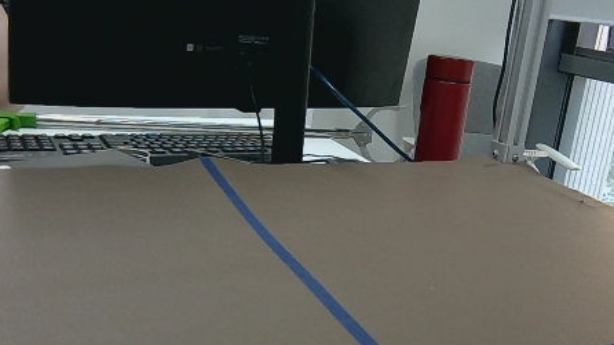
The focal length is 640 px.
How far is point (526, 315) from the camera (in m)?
0.410
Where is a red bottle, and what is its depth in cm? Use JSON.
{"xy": [443, 95], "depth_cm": 82.1}
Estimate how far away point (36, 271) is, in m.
0.377
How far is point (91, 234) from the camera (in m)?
0.438
